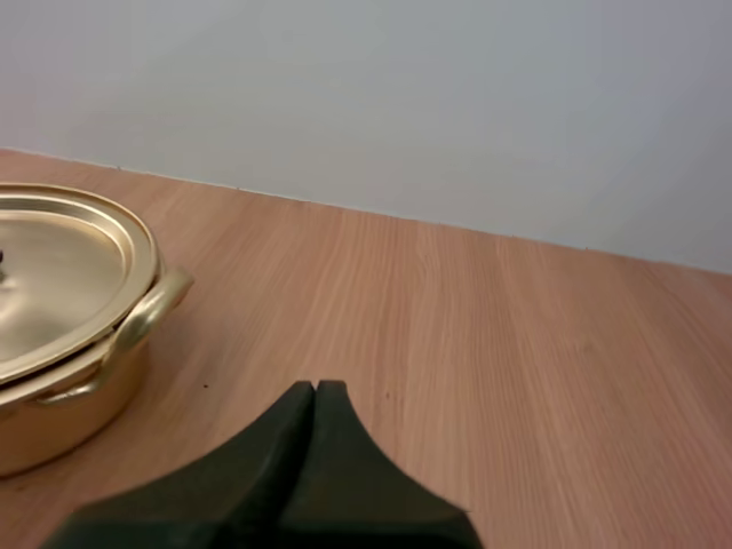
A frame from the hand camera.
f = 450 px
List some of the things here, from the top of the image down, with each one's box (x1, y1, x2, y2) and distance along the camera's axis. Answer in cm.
gold pot lid: [0, 183, 158, 384], 23.4 cm
gold metal pot: [0, 183, 192, 476], 22.4 cm

